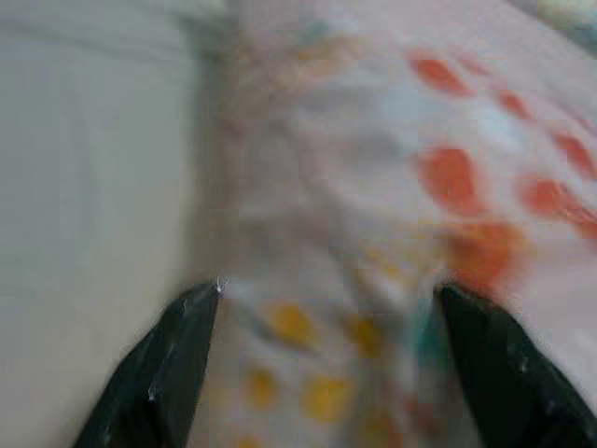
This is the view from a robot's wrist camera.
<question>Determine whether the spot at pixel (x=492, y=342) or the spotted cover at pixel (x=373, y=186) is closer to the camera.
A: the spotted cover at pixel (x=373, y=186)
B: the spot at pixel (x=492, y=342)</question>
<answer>B</answer>
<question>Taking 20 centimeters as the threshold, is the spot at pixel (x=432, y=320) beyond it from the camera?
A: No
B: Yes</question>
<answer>A</answer>
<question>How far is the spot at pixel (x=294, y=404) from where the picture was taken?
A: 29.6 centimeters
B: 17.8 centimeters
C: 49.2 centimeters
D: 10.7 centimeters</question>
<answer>D</answer>
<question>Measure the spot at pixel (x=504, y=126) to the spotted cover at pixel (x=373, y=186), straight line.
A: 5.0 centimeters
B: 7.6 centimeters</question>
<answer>B</answer>
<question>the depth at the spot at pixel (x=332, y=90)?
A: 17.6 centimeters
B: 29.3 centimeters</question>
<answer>A</answer>
